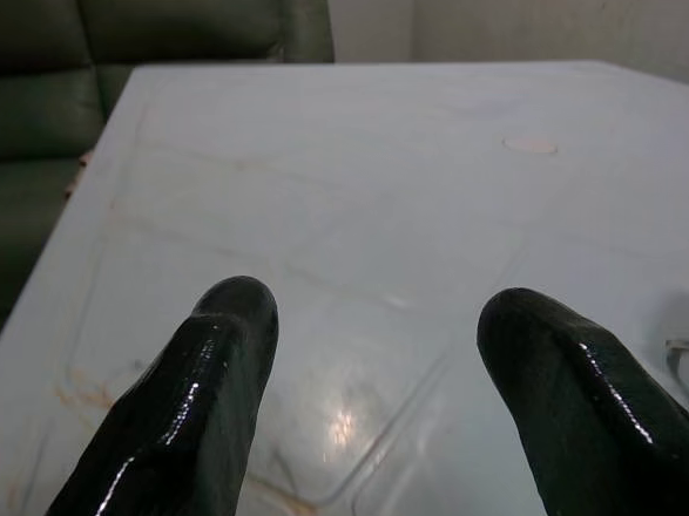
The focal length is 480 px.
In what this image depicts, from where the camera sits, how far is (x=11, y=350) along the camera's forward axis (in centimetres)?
21.1

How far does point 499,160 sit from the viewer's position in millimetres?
408

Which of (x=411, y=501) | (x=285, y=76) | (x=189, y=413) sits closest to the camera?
(x=189, y=413)

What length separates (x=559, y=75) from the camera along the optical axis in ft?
2.572

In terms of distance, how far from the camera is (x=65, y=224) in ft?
1.017

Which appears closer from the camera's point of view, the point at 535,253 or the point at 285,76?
the point at 535,253

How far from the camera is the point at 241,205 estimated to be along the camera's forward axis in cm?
32.7

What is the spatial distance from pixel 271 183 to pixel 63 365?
0.646 feet

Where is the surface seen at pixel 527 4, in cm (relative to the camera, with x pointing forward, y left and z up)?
(109.7, -41.8, 58.1)

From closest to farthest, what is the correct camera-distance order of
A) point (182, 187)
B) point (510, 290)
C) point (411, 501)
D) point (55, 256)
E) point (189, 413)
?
point (189, 413), point (510, 290), point (411, 501), point (55, 256), point (182, 187)

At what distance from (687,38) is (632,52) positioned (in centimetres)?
8.5

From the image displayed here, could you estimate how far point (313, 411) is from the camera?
0.601 ft

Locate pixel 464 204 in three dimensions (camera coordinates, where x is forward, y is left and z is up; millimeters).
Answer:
(331, -82, 37)

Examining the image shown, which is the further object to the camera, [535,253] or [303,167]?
[303,167]

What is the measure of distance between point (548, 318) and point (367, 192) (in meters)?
0.270

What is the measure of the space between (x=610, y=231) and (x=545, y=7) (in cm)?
95.5

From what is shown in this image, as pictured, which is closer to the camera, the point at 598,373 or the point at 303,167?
the point at 598,373

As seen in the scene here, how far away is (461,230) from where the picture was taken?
11.78 inches

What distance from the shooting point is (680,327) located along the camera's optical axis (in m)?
0.226

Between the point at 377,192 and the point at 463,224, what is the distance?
0.070 metres

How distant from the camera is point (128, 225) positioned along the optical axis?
12.04 inches

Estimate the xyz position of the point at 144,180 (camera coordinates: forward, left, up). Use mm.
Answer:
(364, 151, 59)

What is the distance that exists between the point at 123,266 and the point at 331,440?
0.163m
